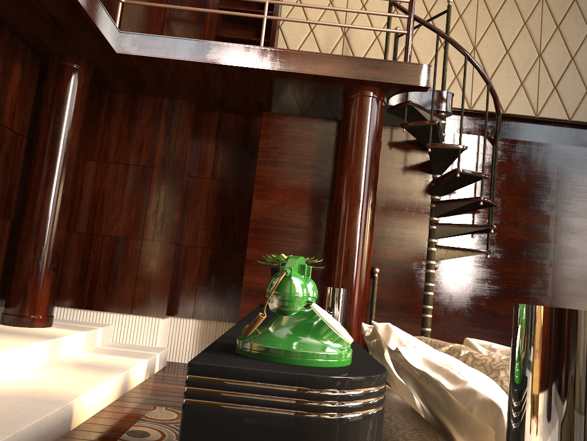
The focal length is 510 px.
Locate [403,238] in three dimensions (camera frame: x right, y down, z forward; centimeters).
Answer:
(84, 13, 389)

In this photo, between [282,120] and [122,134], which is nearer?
[282,120]

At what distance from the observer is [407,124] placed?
3.69 meters

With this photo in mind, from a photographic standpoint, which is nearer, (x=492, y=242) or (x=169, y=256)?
(x=492, y=242)

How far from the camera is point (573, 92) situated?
15.2 feet

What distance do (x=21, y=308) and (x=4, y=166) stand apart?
0.96 m

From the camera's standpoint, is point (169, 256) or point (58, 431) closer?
point (58, 431)

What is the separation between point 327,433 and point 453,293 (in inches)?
138

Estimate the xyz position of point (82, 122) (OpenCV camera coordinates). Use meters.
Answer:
(-1.55, -0.72, 3.73)

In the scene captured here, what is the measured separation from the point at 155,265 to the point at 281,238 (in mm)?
1091

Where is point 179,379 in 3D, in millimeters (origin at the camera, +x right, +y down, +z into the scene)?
(-813, 1132, 3631)

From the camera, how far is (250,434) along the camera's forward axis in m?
0.53

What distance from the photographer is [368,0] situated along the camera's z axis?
4718 millimetres

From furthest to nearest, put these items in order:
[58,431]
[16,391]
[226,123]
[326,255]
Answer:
1. [226,123]
2. [326,255]
3. [16,391]
4. [58,431]

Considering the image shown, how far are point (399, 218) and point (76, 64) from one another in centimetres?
263

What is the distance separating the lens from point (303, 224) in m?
3.89

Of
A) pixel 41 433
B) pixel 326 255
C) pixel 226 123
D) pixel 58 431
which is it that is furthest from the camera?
pixel 226 123

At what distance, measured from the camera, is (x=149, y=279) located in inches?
163

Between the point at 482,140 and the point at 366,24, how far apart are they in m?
1.59

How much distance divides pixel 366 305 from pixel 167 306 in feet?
5.41

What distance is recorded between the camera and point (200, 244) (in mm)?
4414

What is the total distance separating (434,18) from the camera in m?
4.26

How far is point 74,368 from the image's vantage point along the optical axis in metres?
2.94
